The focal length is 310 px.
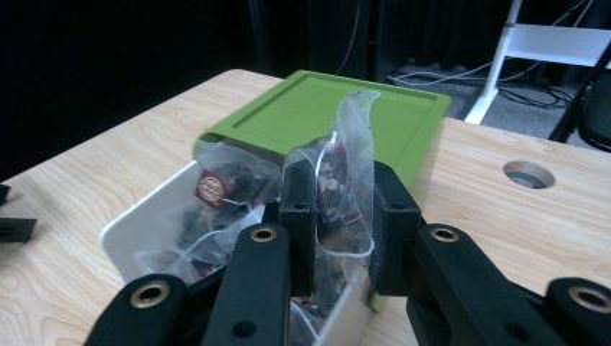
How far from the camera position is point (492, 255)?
0.27 metres

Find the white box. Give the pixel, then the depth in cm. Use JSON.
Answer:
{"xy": [147, 209], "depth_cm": 19.3}

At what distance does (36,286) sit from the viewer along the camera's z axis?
0.28 m

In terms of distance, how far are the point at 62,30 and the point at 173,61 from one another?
0.37 m

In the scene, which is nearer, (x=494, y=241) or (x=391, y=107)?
(x=391, y=107)

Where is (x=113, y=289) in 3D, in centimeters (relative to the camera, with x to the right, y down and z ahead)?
(-16.8, 10.2, 27.2)

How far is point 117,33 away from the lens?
0.94m

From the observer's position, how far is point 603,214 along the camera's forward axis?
30.0 centimetres

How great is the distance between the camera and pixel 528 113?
1533 millimetres

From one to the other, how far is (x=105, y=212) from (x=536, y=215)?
1.483ft

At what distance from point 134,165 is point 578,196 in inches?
20.37

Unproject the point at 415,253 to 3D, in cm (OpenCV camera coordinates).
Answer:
(2.6, 1.9, 7.2)

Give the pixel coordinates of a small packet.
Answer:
(346,166)

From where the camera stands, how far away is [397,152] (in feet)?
0.62

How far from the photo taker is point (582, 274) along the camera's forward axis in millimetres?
255

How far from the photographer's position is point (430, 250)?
66 mm

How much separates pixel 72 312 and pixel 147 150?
237mm

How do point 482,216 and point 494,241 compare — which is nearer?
point 494,241

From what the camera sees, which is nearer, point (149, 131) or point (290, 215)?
point (290, 215)
